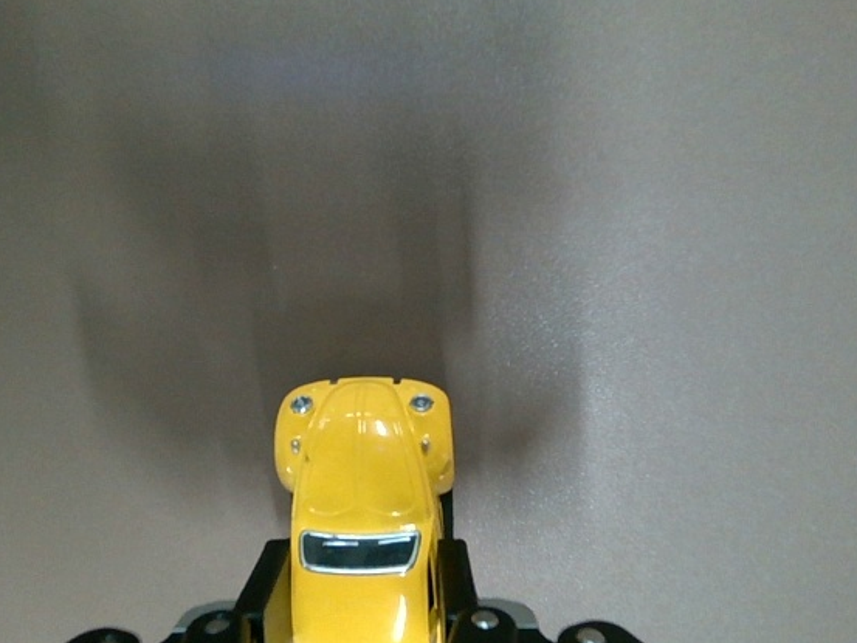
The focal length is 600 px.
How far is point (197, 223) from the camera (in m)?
0.16
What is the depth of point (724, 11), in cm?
14.3
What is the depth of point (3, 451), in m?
0.18
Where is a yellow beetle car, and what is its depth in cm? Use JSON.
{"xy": [363, 443], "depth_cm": 14.2}
